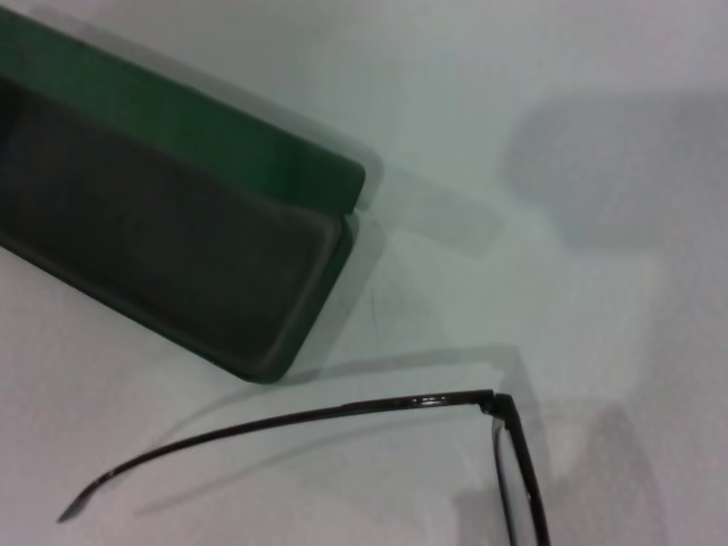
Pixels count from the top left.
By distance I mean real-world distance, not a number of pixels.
Kindly provide the distance between pixel (36,239) and pixel (493,489). Reply in plain English.
The distance is about 8.0 inches.
Kindly provide the distance between pixel (480,131) and pixel (334,490). Reply in plain English.
The distance is about 5.7 inches.
Kindly provide the distance between pixel (647,330) and pixel (575,83). Reply in plain English.
The distance is about 3.8 inches.
I'd like the distance from the camera to pixel (480,131). Reply in plain English.
Looks like 10.5 inches.
Depth-wise, which is further back, pixel (334,490) or pixel (104,157)? Reply in plain English.
Pixel (104,157) is further away.
closest to cam between pixel (36,239) and pixel (647,330)? Reply in plain English.
pixel (647,330)
Depth to pixel (575,83), please. Reply in plain English.
I'd estimate 10.4 inches.
Give me the depth of pixel (493,489). Reply in plain English.
I'd say 9.4 inches.
